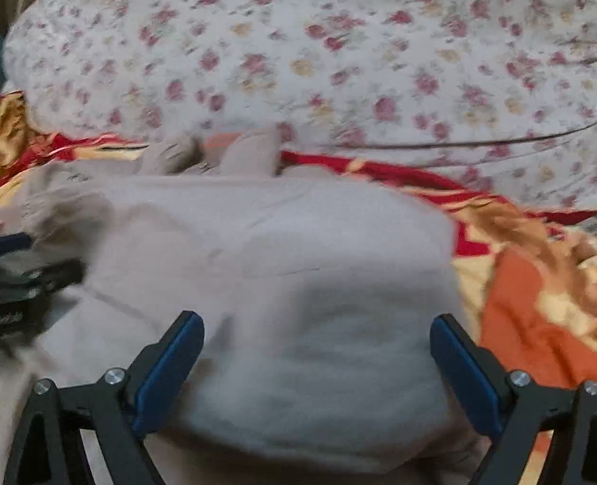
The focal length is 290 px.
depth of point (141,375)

0.071 m.

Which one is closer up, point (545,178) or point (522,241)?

Point (522,241).

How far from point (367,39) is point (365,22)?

0.030 m.

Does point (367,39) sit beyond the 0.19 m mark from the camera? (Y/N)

Y.

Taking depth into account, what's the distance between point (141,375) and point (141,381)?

0.003 m.

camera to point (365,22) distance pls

0.273 m.

